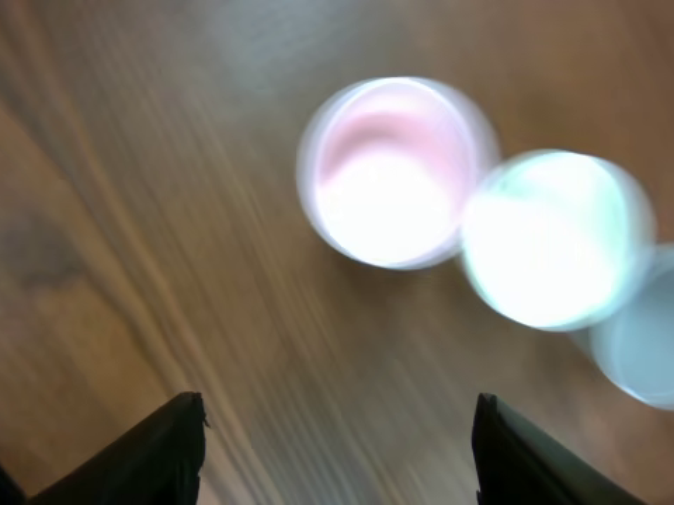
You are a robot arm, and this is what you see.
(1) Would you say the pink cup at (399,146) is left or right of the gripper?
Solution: right
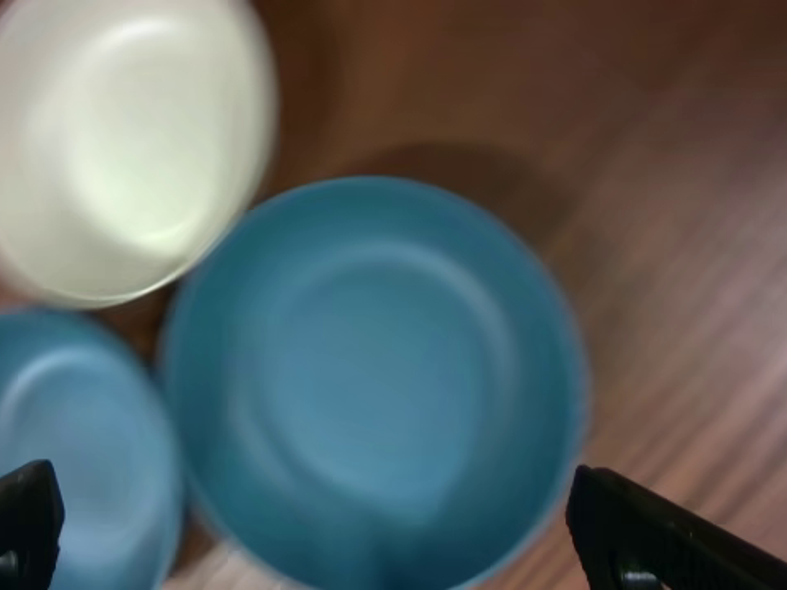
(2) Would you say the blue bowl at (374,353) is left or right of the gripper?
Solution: right
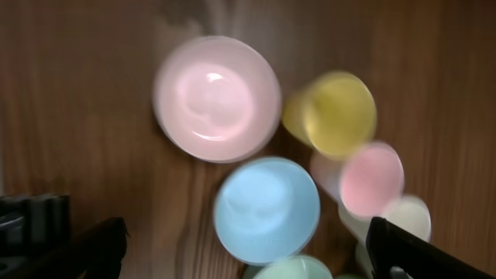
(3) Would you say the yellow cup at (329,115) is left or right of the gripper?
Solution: right
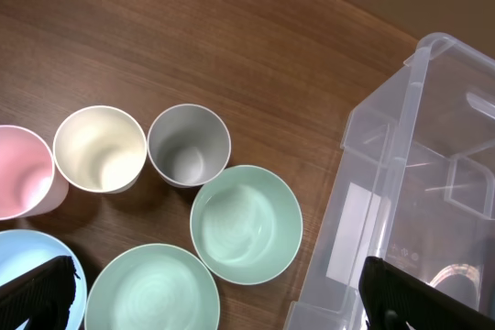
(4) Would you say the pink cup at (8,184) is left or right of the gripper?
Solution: left
